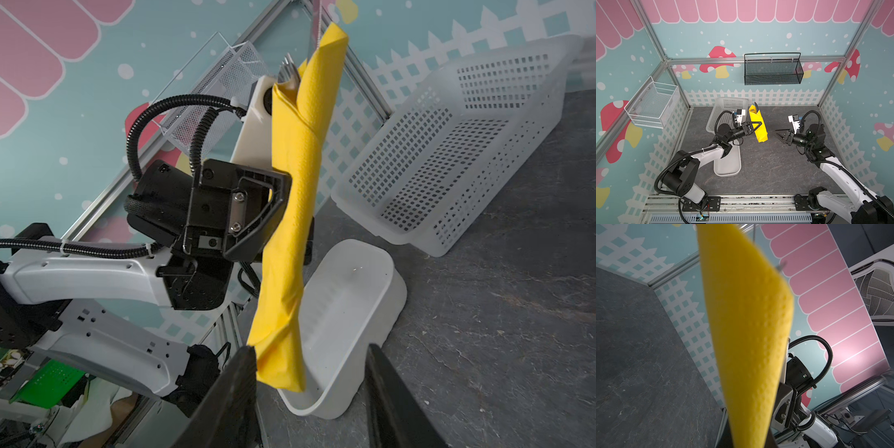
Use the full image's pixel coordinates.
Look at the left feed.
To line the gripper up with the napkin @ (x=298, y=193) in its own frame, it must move 2.9 centimeters up.
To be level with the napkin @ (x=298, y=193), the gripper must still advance 6.8 centimeters.
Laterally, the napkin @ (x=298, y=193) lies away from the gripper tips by 0.4 centimeters left.
